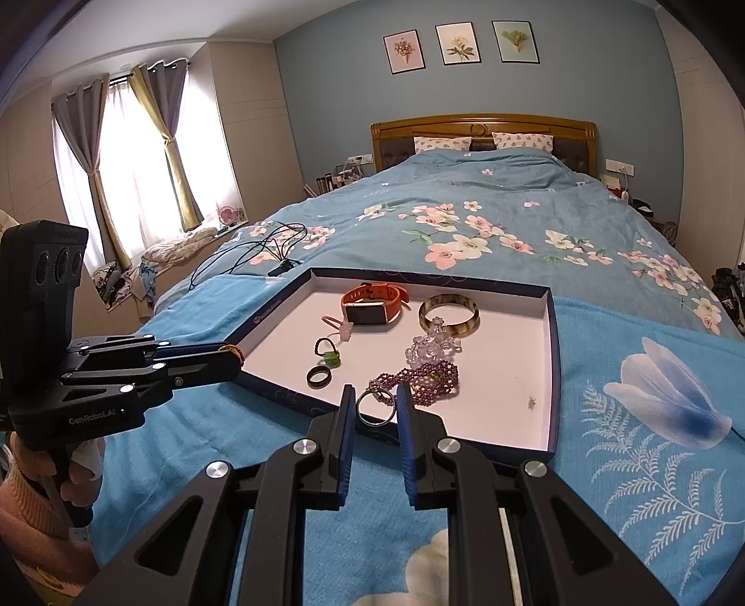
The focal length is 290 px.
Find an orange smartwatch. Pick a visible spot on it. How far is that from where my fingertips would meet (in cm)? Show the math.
Where the fingertips would meet: pixel (376, 401), depth ≈ 12.9 cm
Orange smartwatch: pixel (371, 304), depth ≈ 28.5 cm
Ahead = object depth - fingertip depth = 28.5 - 12.9 = 15.6 cm
Right of the fingertips ≈ -0.4 cm
Down from the fingertips ≈ -5.5 cm
Straight-line distance = √(ahead² + right² + down²) = √(15.6² + (-0.4)² + (-5.5)²) = 16.5 cm
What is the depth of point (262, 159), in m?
2.203
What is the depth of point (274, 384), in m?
0.206
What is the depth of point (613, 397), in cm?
16.3
